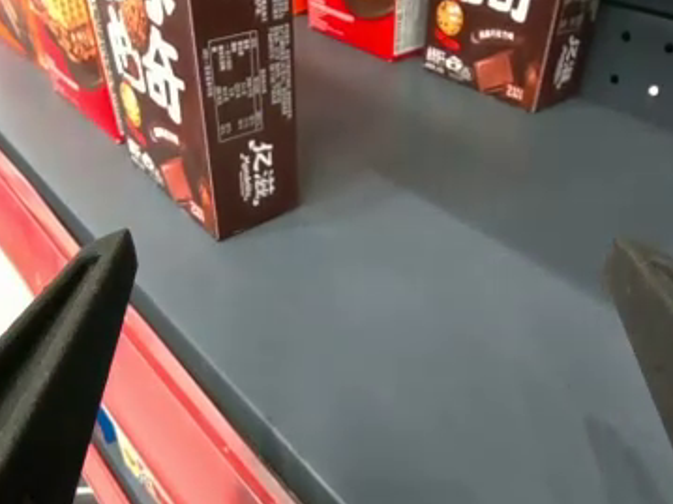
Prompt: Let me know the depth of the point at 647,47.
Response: 35.2 centimeters

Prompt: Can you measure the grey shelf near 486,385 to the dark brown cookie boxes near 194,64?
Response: 15.3 centimeters

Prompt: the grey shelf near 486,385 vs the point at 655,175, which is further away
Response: The point at 655,175

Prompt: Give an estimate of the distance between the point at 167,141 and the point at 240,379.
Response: 11.3 centimeters

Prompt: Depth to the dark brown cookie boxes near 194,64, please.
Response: 21.6 centimeters

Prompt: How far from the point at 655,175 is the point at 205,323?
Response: 23.8 centimeters

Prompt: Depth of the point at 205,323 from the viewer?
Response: 23.4 centimeters

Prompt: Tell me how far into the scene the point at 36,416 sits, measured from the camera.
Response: 7.8 centimeters

